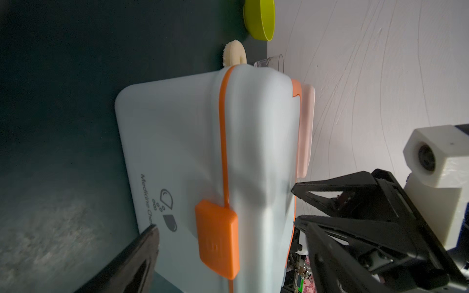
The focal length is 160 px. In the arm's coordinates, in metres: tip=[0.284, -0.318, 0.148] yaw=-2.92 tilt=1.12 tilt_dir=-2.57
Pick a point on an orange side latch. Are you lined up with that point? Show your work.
Orange side latch: pixel (218, 236)
Going straight down, the gripper lands at: (106, 188)
Error right in the image ≈ 0.015 m
Error up in the image ≈ -0.018 m
Image right, in the arm's axes = (cos(yaw), sin(yaw)) = (cos(-2.92), sin(-2.92)) = (-0.976, -0.220)
Image up, in the arm's axes = (-sin(yaw), cos(yaw)) = (0.220, -0.976)
Move = error right * image right + error up * image up = 0.015 * (-0.976, -0.220) + (-0.018) * (0.220, -0.976) = (-0.019, 0.014) m
Target = tip + move = (0.284, -0.318) + (-0.019, 0.014) = (0.265, -0.304) m
Length of the move = sqrt((-0.019)^2 + 0.014^2) = 0.024 m
Lined up (within 0.02 m)? 0.024 >= 0.02, so no
